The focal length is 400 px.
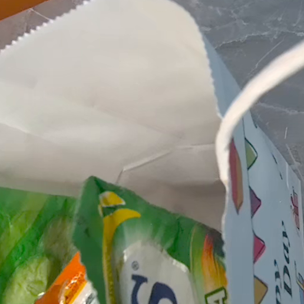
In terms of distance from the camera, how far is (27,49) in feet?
0.53

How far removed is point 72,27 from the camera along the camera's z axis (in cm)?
14.5

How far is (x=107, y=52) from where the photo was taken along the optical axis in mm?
151

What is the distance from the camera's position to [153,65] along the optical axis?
0.505 feet
